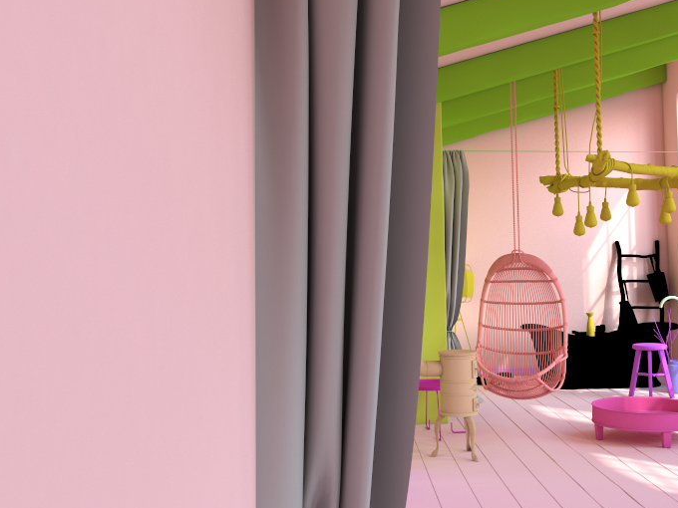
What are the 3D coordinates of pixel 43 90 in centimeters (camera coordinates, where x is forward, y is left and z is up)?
(49, 17, 9)

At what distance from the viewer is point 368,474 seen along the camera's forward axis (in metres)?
1.69

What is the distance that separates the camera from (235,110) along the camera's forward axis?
141 cm

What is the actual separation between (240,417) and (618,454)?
6.23 meters

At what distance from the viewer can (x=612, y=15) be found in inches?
291

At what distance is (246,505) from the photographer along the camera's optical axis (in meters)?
1.48

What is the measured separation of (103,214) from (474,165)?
11358mm

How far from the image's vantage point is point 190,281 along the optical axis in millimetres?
967

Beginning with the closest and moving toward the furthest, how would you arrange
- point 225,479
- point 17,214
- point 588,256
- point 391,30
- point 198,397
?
point 17,214, point 198,397, point 225,479, point 391,30, point 588,256

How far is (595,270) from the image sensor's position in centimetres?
1173

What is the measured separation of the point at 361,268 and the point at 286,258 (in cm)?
15

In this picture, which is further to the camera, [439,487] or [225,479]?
[439,487]

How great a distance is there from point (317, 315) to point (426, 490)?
15.2ft

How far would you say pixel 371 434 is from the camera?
169cm

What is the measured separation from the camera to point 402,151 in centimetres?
180

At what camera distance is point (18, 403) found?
45 cm

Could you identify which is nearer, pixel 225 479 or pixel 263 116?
pixel 225 479

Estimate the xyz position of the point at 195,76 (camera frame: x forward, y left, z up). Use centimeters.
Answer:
(102, 17, 21)

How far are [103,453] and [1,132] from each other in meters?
0.26

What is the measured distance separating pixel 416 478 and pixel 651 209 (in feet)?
22.3

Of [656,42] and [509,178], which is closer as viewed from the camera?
[656,42]

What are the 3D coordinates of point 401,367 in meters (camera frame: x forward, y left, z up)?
(1.78, -0.12, -0.23)

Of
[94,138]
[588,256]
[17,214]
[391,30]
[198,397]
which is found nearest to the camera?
[17,214]
